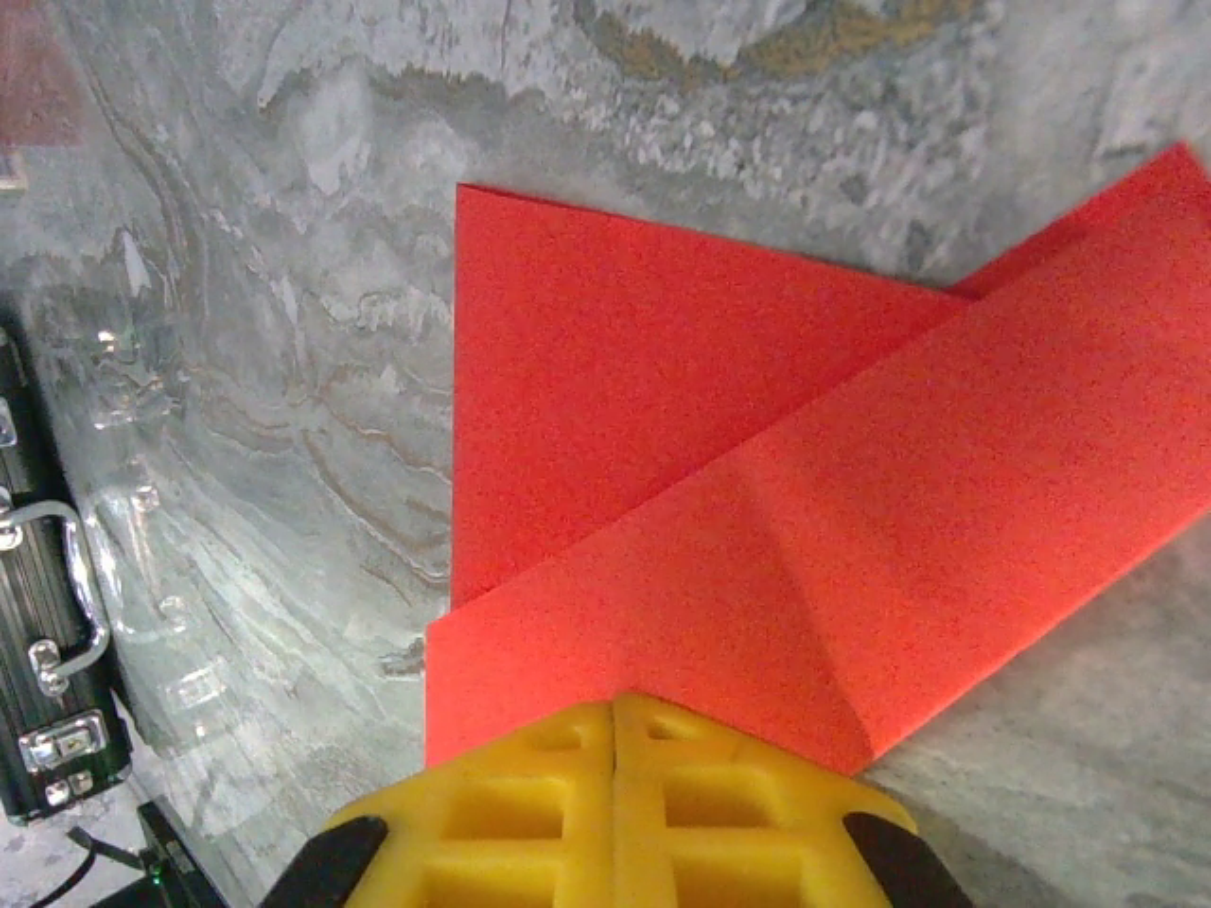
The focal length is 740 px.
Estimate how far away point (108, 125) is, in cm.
19.3
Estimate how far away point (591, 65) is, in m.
0.07
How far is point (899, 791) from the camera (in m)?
0.07
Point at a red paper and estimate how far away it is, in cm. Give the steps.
Location: (835, 577)
Opposite edges: (780, 422), (947, 703)
Span in pixels = √((947 − 780)² + (703 − 422)²) = 327 px
True span ≈ 2.7 cm
Distance from the camera = focal length × true span / span in pixels = 740 × 2.7 / 327 = 6.1 cm
